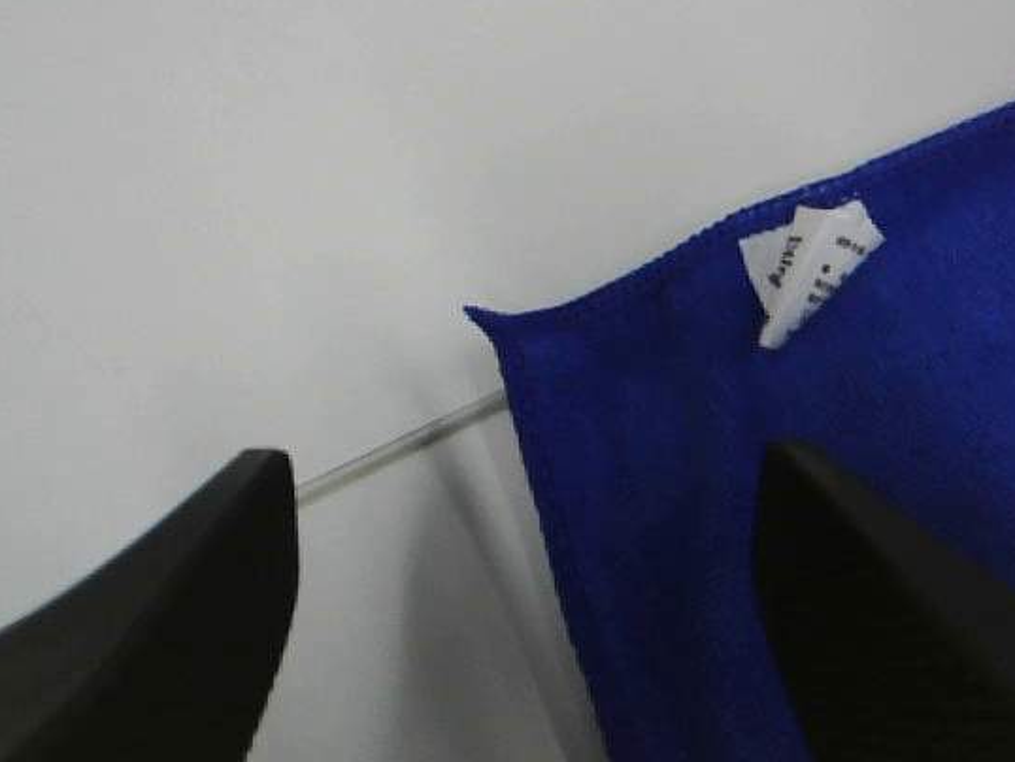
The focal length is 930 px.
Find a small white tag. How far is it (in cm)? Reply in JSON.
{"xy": [798, 261], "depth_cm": 16.8}
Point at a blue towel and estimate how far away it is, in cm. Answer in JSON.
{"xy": [959, 374], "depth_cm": 16.8}
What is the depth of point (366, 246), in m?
0.214
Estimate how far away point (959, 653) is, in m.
0.073
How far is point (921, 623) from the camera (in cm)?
7.8
